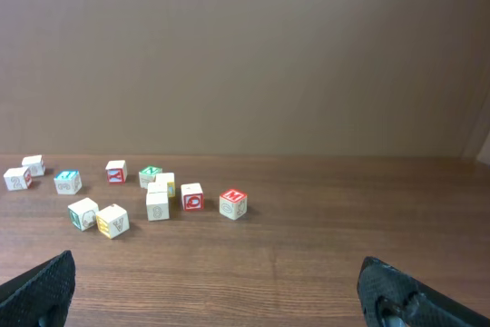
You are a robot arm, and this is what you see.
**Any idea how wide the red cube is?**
4.1 cm

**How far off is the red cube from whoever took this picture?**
41.5 cm

